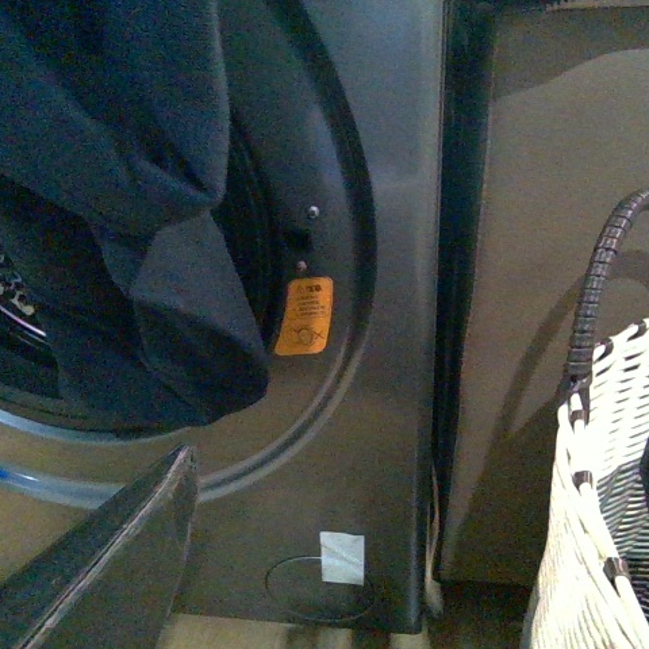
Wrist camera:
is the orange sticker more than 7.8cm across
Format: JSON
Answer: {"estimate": false}
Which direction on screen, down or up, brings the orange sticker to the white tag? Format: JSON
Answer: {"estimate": "down"}
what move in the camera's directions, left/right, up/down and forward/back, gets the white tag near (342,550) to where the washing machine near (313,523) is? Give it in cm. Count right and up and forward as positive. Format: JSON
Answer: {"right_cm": -2.6, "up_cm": 3.2, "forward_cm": -1.9}
